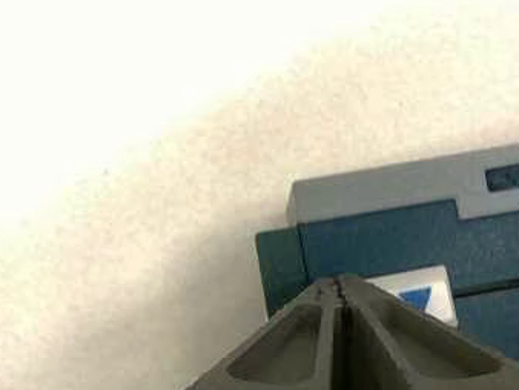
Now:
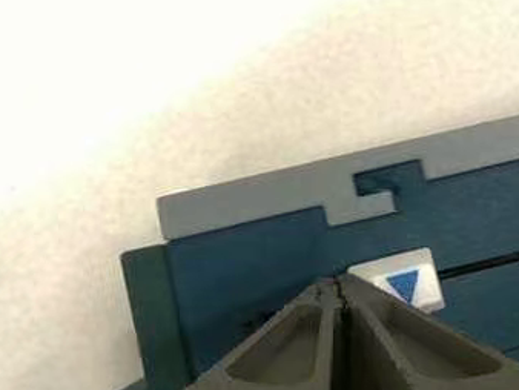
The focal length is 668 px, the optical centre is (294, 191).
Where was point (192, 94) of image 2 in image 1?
[287, 91]
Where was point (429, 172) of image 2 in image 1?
out of view
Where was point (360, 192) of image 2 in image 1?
[491, 188]
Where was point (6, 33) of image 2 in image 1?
[109, 21]
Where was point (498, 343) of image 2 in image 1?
out of view
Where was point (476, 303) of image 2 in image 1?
out of view
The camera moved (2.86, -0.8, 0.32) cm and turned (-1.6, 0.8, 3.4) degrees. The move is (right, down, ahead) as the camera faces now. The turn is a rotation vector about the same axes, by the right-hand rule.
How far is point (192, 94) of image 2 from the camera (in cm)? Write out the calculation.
In image 1: (287, 91)
Lens distortion: small
Corrected for the turn = (287, 91) rotated by (1.6, -0.8, -3.4) degrees = (271, 73)
Parallax in x = 271 - 192 = 79 px
Pixels from centre = 271 - 294 = -23 px
Depth = (focal length × move right - pixels from centre × move ahead) / parallax = (668 × 2.86 - (-23) × 0.32) / 79 = (1910.48 - (-7.36)) / 79 = 1917.84 / 79 = 24.3 cm
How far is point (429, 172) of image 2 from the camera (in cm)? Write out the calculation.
In image 1: out of view, so can't triangulate
Estimated depth ≈ 15.6 cm
